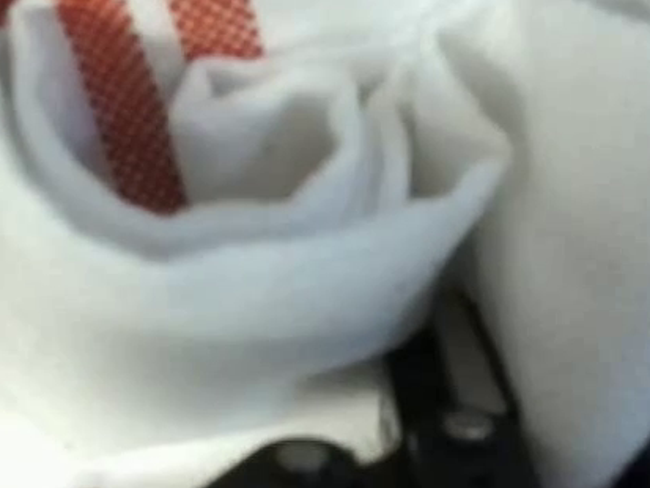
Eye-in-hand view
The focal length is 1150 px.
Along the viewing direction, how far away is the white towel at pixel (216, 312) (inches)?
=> Roughly 5 in
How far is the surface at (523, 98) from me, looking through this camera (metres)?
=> Roughly 0.14 m
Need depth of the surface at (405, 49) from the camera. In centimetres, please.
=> Roughly 15 cm
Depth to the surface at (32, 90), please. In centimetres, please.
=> Roughly 14 cm
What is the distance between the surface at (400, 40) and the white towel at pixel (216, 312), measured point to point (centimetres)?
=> Roughly 4 cm
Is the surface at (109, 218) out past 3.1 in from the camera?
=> Yes
